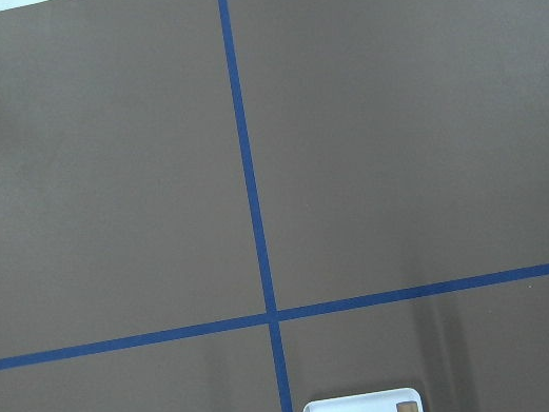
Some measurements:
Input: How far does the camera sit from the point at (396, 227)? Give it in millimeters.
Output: 480 mm
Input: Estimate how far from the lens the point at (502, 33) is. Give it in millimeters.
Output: 528 mm
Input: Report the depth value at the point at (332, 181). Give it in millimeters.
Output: 498 mm
